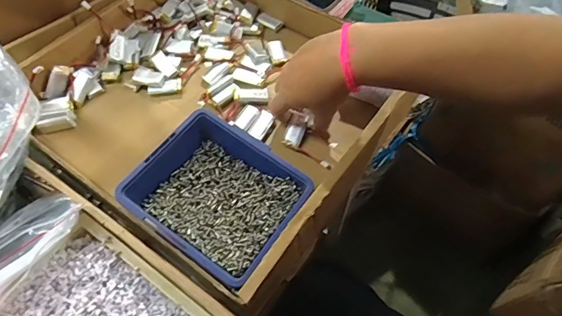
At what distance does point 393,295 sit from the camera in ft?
3.723

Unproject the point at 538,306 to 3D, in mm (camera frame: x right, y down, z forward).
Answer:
(398, 229, 634)

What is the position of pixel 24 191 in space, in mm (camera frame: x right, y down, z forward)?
(-268, 35, 428)

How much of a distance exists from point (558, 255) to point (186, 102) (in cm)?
60.3

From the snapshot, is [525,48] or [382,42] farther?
[382,42]

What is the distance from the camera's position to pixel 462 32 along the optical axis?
312 millimetres

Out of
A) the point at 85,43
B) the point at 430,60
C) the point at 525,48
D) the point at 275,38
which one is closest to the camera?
the point at 525,48

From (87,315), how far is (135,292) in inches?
1.71

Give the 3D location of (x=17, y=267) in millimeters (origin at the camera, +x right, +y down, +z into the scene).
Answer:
(-215, 89, 334)

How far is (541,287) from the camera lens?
24.20 inches

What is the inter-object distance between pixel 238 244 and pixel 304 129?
0.159 meters

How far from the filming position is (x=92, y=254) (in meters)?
0.367

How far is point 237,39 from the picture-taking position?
552mm

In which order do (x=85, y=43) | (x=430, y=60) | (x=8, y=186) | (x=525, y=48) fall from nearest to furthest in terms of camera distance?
(x=525, y=48) < (x=430, y=60) < (x=8, y=186) < (x=85, y=43)

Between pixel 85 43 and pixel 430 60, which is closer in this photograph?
pixel 430 60

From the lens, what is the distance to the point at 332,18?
0.514m

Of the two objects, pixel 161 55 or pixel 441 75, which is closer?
pixel 441 75

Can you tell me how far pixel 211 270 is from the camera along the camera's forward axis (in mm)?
336

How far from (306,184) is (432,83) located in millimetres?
140

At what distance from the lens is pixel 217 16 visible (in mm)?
553

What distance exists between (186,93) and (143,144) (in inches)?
3.55

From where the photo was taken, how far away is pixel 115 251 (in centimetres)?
36.7

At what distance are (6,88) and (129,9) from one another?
0.211 m
